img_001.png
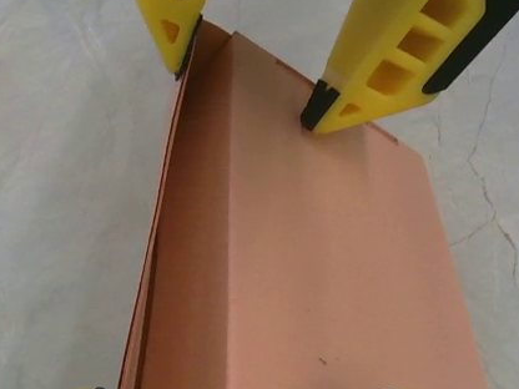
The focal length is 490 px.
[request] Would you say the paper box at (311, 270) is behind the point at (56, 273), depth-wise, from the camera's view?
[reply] No
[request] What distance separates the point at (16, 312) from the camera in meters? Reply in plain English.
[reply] Relative to the camera, the point at (16, 312) sits at a depth of 0.235 metres.
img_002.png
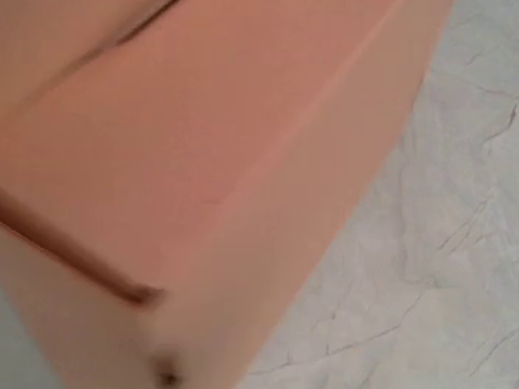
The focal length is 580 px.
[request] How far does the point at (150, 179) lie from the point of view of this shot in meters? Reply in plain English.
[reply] The point at (150, 179) lies at roughly 0.100 metres from the camera.
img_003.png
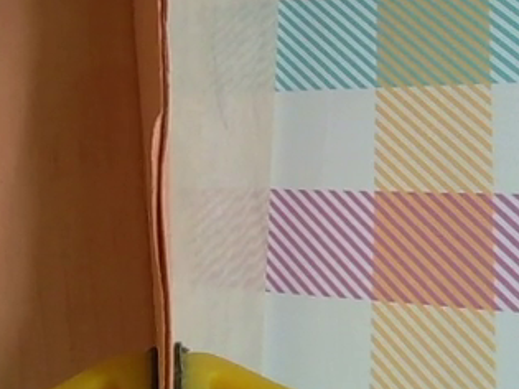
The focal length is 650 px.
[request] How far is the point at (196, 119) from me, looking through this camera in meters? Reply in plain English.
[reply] The depth of the point at (196, 119) is 0.373 metres.
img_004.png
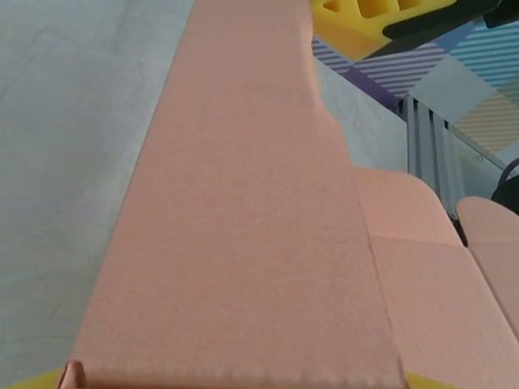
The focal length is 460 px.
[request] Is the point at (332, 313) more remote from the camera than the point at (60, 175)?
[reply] No
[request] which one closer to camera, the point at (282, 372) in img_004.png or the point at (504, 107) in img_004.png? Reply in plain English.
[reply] In the depth comparison of the point at (282, 372) in img_004.png and the point at (504, 107) in img_004.png, the closer one is the point at (282, 372) in img_004.png.
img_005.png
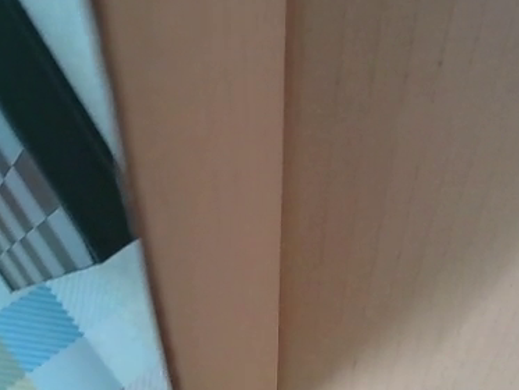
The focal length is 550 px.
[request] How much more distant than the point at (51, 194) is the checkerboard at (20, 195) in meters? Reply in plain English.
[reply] The additional distance from the camera to the checkerboard at (20, 195), beyond the point at (51, 194), is 0.056 metres.
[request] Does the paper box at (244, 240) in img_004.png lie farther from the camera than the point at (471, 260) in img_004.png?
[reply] No
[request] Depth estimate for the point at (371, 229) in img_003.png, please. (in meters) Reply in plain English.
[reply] The range from the camera to the point at (371, 229) in img_003.png is 0.544 metres.
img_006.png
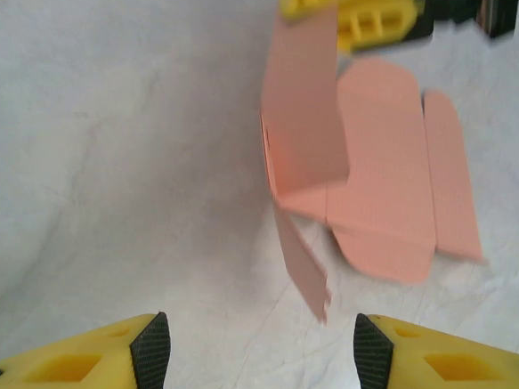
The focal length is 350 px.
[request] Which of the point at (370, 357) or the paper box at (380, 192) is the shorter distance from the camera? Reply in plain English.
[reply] Depth-wise, of the point at (370, 357) and the paper box at (380, 192), the nearer is the point at (370, 357).
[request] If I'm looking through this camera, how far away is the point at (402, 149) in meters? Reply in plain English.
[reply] The camera sees the point at (402, 149) at a depth of 0.323 metres.
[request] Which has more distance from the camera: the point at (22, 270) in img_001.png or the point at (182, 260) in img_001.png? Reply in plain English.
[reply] Of the point at (182, 260) in img_001.png and the point at (22, 270) in img_001.png, the one farther from the camera is the point at (22, 270) in img_001.png.
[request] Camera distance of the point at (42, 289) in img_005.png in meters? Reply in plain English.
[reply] The point at (42, 289) in img_005.png is at a depth of 0.709 metres.
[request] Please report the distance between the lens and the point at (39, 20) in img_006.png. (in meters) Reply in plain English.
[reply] The depth of the point at (39, 20) in img_006.png is 0.277 metres.
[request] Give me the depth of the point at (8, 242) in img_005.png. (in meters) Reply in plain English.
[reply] The point at (8, 242) in img_005.png is at a depth of 0.486 metres.
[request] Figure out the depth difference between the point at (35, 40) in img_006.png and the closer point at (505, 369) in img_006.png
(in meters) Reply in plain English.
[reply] Seen from the camera, the point at (35, 40) in img_006.png lies further off than the point at (505, 369) in img_006.png by about 0.207 metres.
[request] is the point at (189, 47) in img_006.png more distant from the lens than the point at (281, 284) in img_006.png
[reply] Yes
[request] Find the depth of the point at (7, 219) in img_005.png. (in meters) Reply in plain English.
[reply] The camera is separated from the point at (7, 219) in img_005.png by 0.444 metres.
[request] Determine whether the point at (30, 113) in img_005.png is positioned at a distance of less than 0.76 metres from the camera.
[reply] Yes
